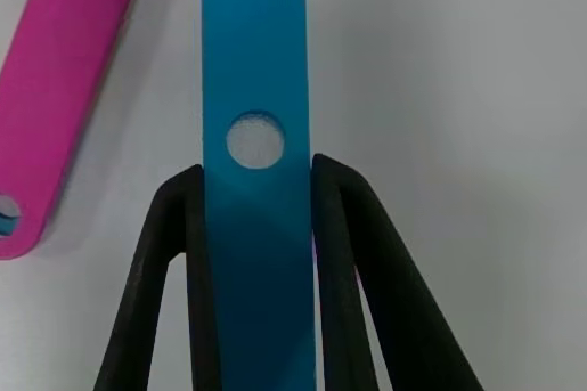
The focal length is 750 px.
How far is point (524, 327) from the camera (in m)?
0.168
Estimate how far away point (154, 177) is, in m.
0.166
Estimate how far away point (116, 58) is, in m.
0.168
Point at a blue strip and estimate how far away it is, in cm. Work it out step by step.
Pixel: (253, 27)
Edges: (203, 158), (311, 156)
Size in the image = √((311 - 203)² + (158 - 156)²) = 108 px
True size ≈ 1.9 cm
Depth = focal length · true size / size in the image = 750 · 1.9 / 108 = 13.2 cm
